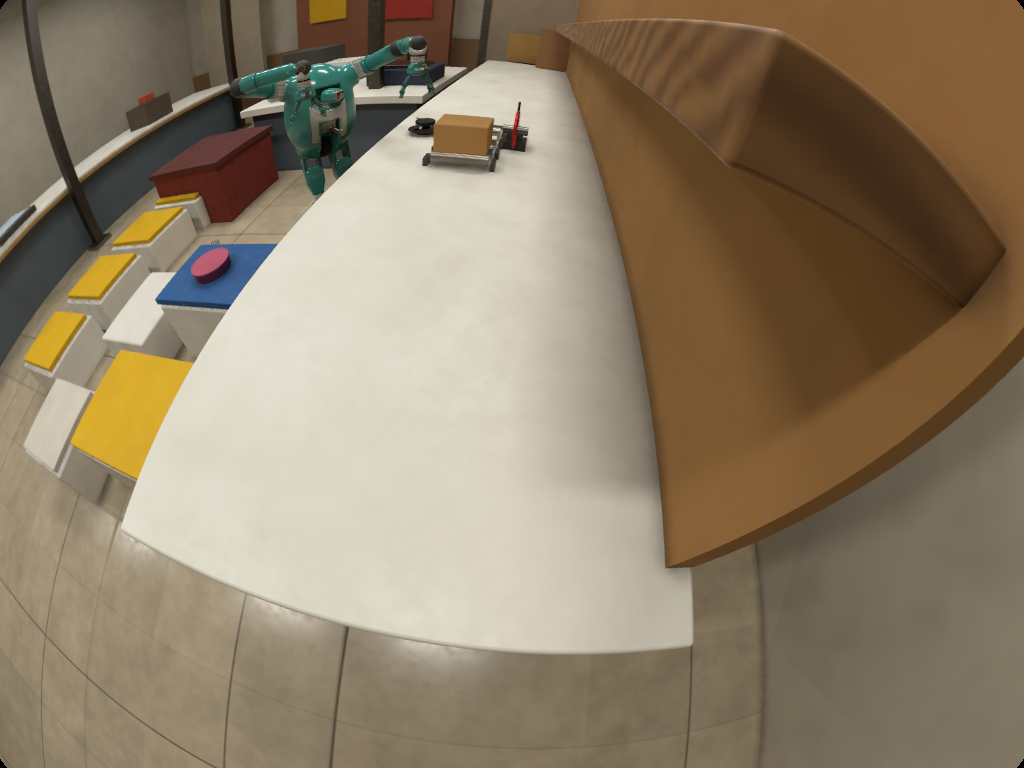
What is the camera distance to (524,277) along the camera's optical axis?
98.9 centimetres

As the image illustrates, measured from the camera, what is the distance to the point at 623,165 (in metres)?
1.16

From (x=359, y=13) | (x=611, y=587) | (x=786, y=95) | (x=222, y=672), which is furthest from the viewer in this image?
(x=359, y=13)

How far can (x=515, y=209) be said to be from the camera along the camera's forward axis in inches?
47.65

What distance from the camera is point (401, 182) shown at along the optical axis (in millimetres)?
1265

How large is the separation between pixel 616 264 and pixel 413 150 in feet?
3.64

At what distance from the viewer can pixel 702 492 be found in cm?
52.8

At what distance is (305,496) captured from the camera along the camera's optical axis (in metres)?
0.58

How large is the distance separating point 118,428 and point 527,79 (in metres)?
4.30

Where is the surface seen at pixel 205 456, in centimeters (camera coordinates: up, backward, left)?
(-14.5, -58.3, 61.2)

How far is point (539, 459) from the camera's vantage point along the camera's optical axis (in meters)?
0.69

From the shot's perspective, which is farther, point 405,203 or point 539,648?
point 405,203

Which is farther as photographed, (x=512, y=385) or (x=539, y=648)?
(x=512, y=385)

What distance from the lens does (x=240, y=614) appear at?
1.04m

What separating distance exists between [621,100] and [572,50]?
3.55 metres

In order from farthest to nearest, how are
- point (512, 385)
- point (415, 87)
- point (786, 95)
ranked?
point (415, 87) > point (512, 385) > point (786, 95)

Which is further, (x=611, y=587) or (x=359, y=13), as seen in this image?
(x=359, y=13)

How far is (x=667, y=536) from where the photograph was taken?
0.61m

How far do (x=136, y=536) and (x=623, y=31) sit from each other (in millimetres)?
1120

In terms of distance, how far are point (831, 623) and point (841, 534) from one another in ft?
1.14

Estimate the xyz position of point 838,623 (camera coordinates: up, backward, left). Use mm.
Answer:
(-869, -827, -1185)

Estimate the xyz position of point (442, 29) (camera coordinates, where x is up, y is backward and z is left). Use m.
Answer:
(5.621, -4.148, 1.102)

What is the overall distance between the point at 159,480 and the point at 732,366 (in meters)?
1.07
